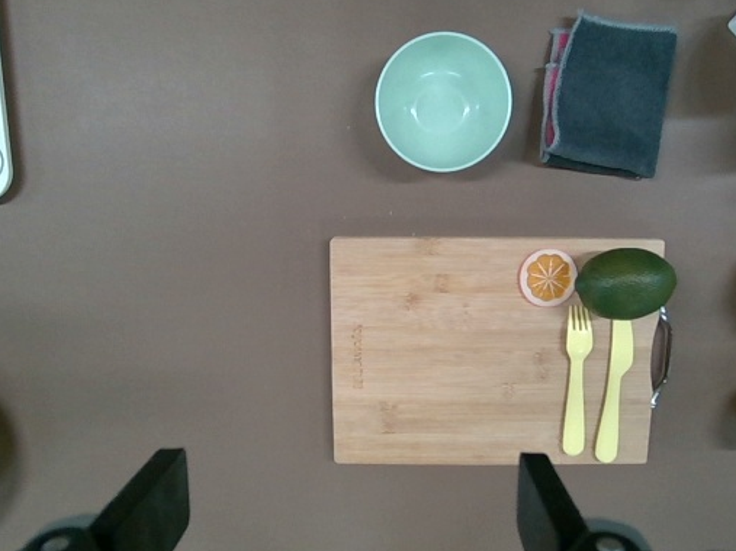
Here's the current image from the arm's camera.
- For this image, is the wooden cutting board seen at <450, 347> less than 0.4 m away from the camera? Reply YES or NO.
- NO
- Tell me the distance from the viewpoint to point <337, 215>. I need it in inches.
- approx. 22.2 in
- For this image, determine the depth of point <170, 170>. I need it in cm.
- approx. 56.7 cm
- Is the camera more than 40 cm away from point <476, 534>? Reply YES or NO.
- YES
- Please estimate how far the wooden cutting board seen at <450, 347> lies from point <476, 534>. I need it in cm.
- approx. 22.0 cm
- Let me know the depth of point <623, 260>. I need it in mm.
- approx. 492 mm
